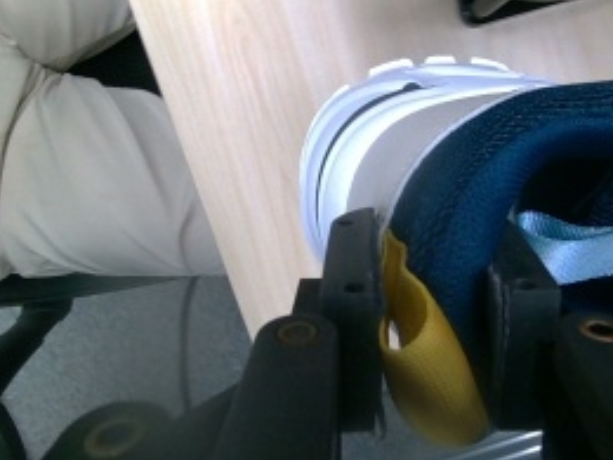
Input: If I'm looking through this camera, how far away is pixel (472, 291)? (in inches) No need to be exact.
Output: about 3 in
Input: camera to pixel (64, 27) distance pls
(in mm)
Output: about 525 mm
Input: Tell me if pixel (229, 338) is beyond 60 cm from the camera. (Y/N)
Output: Y
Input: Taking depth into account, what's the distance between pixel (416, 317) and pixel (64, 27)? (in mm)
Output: about 549 mm
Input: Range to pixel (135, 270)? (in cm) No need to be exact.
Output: about 52 cm
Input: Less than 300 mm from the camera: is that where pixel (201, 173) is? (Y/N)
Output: N
